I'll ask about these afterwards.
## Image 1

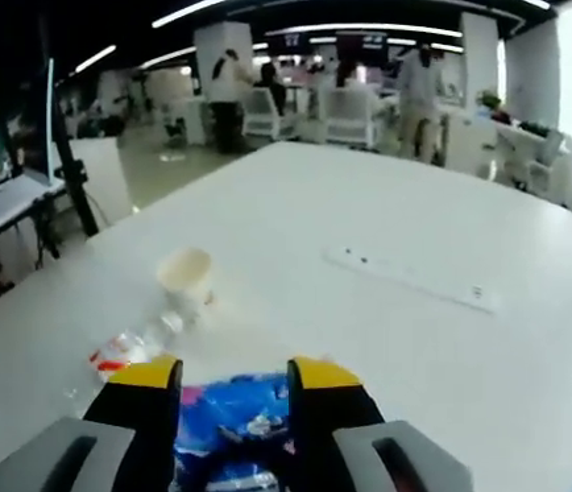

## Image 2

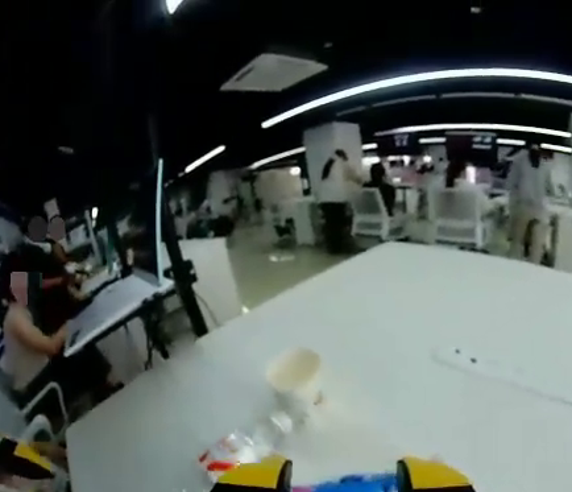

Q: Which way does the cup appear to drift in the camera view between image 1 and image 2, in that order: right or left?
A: Right
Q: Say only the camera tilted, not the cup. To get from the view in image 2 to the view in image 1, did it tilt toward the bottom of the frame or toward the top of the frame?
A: Toward the bottom of the frame
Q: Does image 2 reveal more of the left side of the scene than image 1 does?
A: Yes
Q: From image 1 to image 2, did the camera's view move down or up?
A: Up
